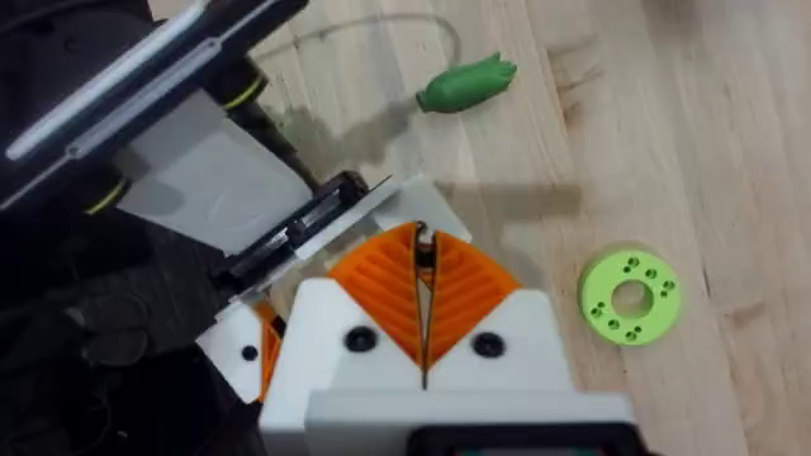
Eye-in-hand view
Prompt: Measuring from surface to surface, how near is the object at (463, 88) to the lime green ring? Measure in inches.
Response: 6.9

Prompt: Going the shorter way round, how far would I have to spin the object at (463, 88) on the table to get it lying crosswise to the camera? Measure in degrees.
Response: 25

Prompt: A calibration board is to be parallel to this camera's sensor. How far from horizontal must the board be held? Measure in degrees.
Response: 8

